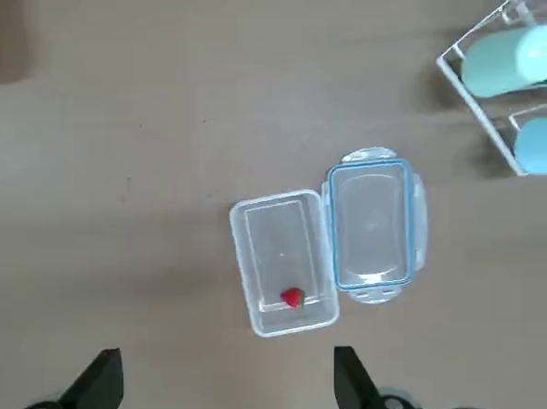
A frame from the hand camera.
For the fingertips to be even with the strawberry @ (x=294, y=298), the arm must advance 15.9 in.
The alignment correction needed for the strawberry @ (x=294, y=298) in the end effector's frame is 3.0 in right and 4.3 in down.
